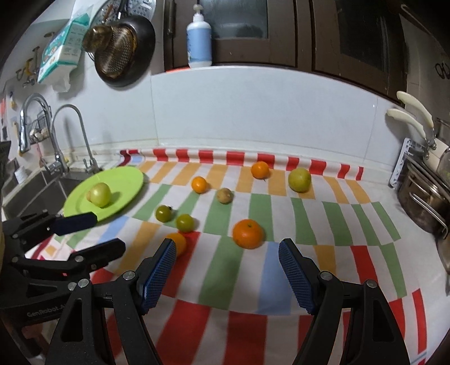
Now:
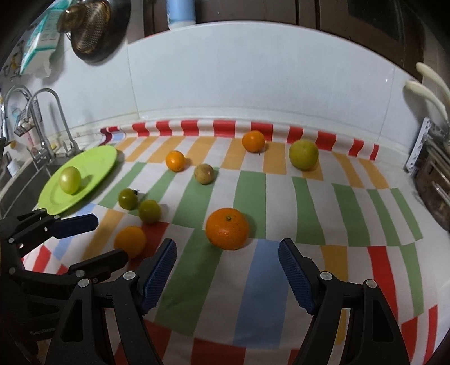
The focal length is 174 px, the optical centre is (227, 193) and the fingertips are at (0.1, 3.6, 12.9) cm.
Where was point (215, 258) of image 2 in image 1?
[238, 255]
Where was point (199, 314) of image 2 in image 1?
[231, 294]
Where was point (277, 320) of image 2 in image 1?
[287, 295]
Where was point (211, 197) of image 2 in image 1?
[231, 213]
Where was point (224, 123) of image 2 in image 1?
[235, 154]
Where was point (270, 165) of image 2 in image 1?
[273, 189]
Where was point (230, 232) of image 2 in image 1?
[250, 235]
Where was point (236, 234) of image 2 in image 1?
[255, 237]
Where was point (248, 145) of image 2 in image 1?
[256, 173]
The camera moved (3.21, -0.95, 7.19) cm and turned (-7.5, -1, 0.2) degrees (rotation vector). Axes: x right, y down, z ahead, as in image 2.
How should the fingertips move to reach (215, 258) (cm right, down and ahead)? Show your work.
Same point in image 1: (238, 255)
Lens distortion: small
Corrected for the turn = (238, 255) rotated by (7.5, 1, -0.2) degrees = (241, 230)
Shift in y = 230 - 258 = -28 px
Pixels from centre = 230 - 193 = 37 px
Depth = (focal length * move down - pixels from centre * move ahead) / shift = (174 * (-0.95) - 37 * 7.19) / (-28) = (-165.3 - 266.03) / (-28) = -431.33 / (-28) = 15.4 cm
Right of the camera ~ -1.1 cm
Down from the camera ~ 6.1 cm
Offset = (right, down, depth) - fingertips = (-1.1, 6.1, 15.4) - (0.1, 3.6, 12.9) = (-1.2, 2.5, 2.5) cm
Between the fingers? no
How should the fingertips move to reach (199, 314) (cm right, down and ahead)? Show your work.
Same point in image 1: (231, 294)
Lens distortion: too large to triangulate
Depth ~ 12.0 cm
Right of the camera ~ -2.4 cm
Down from the camera ~ 10.3 cm
Offset = (right, down, depth) - fingertips = (-2.4, 10.3, 12.0) - (0.1, 3.6, 12.9) = (-2.5, 6.7, -0.9) cm
Between the fingers? no
